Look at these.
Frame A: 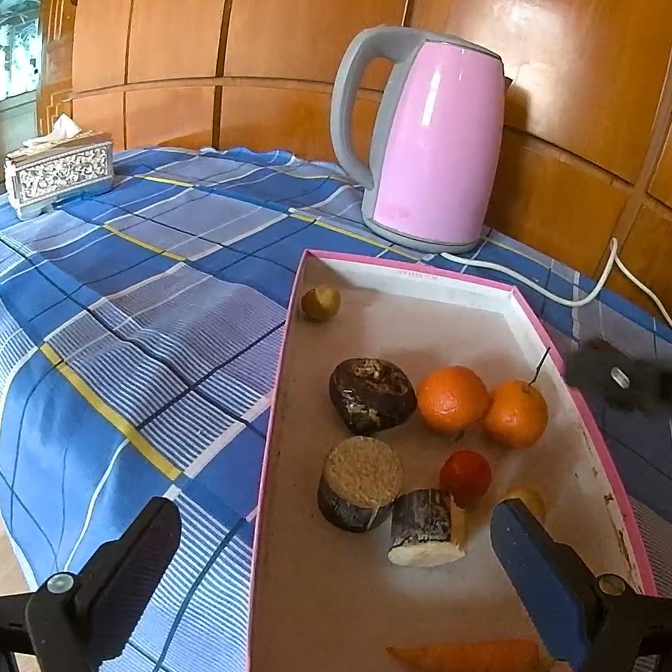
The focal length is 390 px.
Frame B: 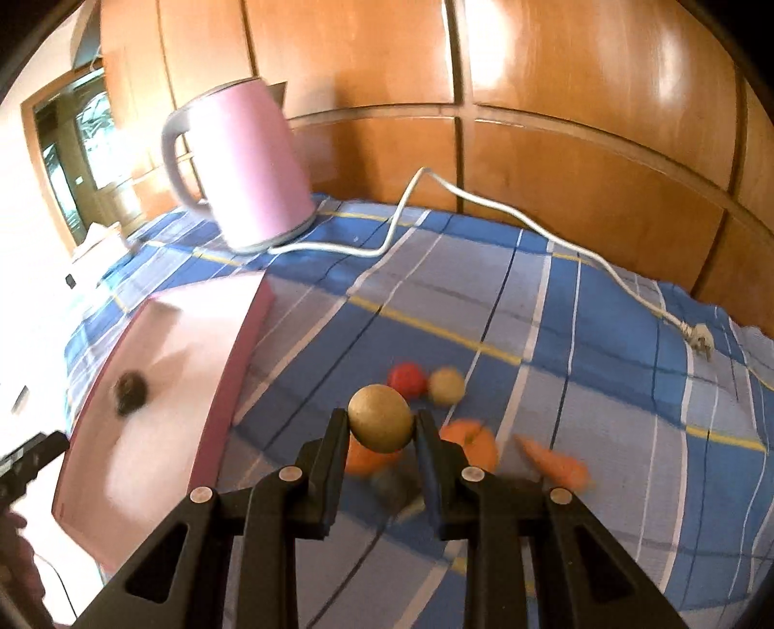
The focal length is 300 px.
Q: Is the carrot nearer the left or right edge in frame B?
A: right
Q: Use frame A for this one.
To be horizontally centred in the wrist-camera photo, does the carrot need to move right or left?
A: left
